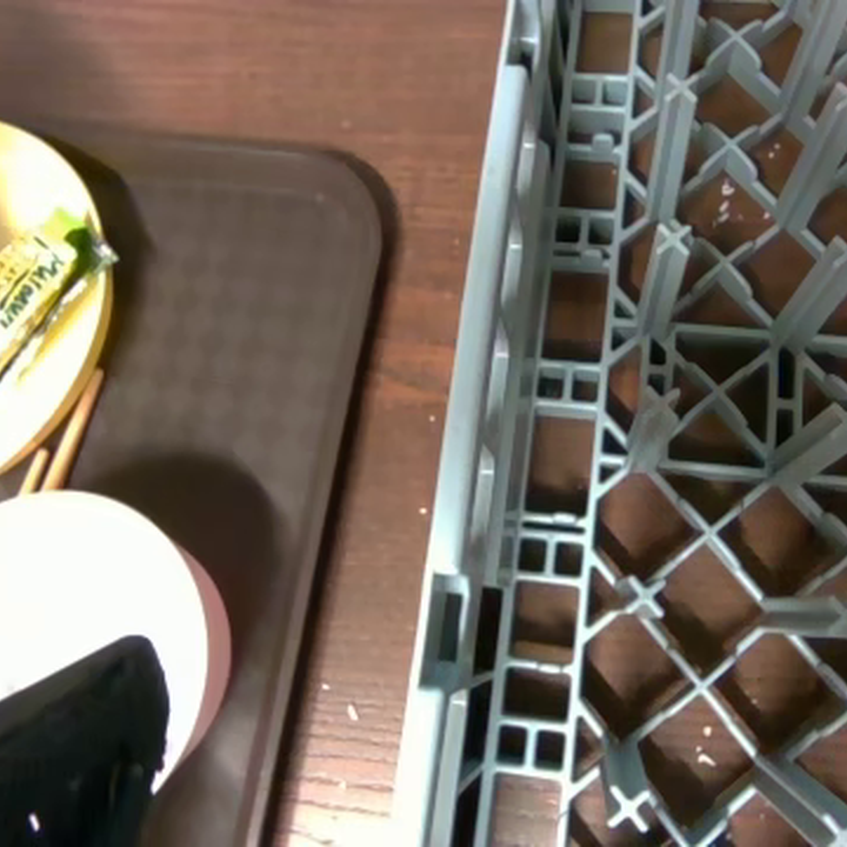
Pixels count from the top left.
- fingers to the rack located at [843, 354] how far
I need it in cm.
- 24.8 cm.
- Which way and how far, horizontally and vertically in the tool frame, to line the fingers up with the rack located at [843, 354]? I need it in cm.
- Right: 12.3 cm; down: 3.0 cm.
